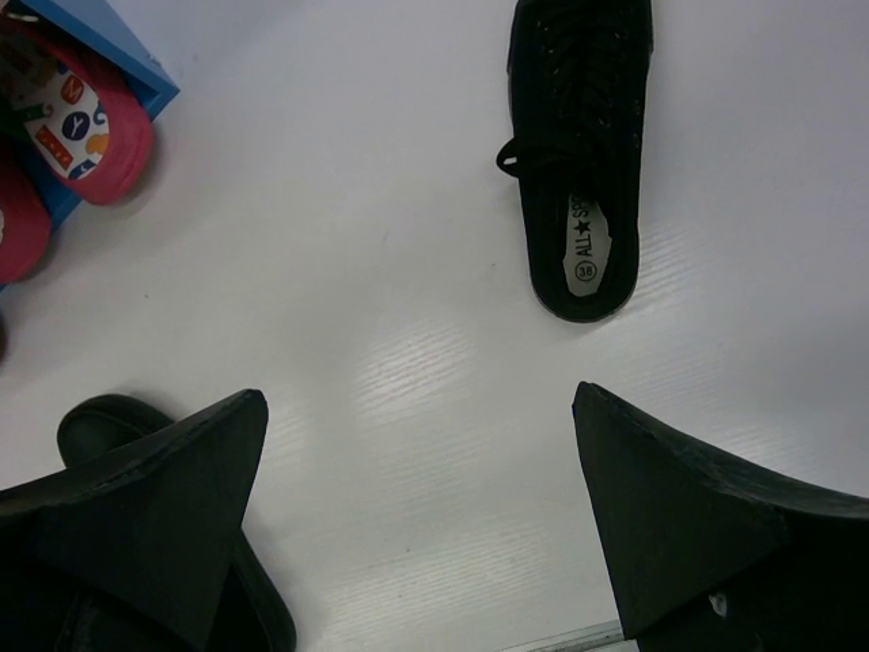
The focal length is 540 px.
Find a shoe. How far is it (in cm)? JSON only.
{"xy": [580, 53], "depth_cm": 30.7}
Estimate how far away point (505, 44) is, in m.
0.375
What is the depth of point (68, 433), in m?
0.393
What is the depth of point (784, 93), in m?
0.327
